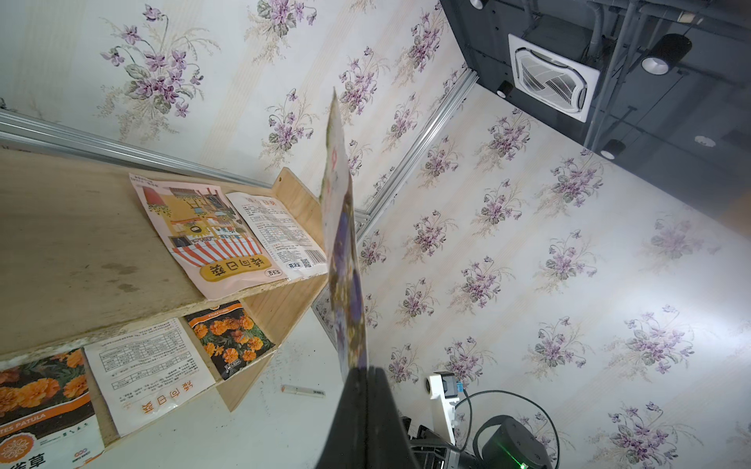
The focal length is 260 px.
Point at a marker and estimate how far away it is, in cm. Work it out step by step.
Position in the image: (288, 388)
Edge pixels: (281, 387), (325, 395)
Size in the image = √((325 - 281)² + (395 - 387)²) = 45 px
Real size ≈ 12.8 cm
Distance from the camera = focal length · real size / size in the image = 260 · 12.8 / 45 = 74.0 cm
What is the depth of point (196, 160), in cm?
51.6
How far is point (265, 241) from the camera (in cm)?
37.7
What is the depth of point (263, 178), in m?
0.635
